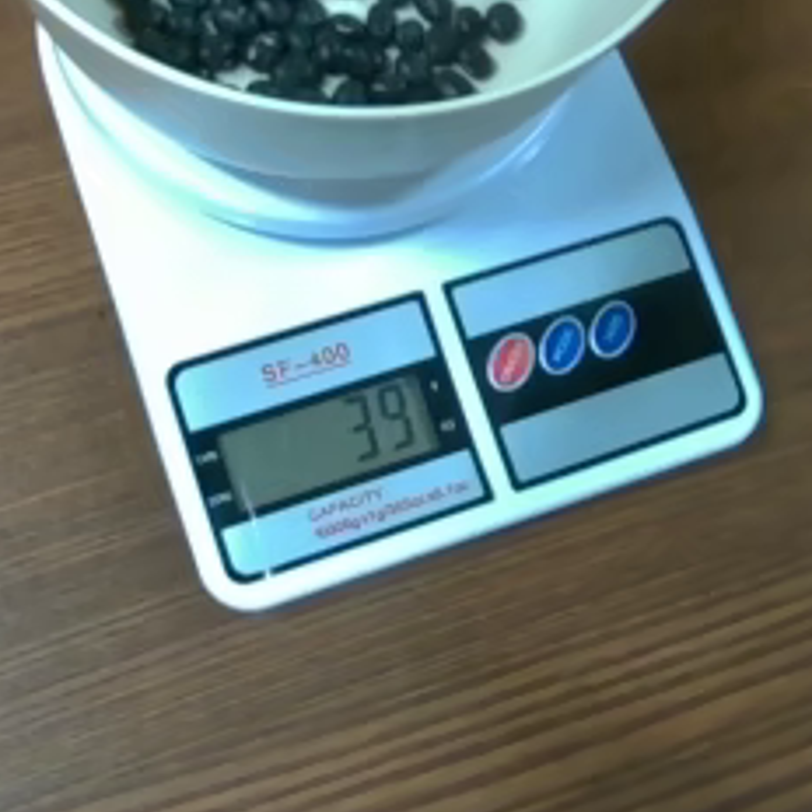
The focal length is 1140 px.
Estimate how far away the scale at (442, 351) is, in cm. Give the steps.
Physical size ≈ 15.0 cm
Edge pixels: (126, 332), (664, 153)
Size in the image = sqrt((664 - 126)^2 + (332 - 153)^2) = 567 px
Depth = focal length * physical size / size in the image = 1140 * 15.0 / 567 = 30.2 cm
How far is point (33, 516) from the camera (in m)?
0.285
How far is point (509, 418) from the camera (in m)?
0.286
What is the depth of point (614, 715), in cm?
28.6
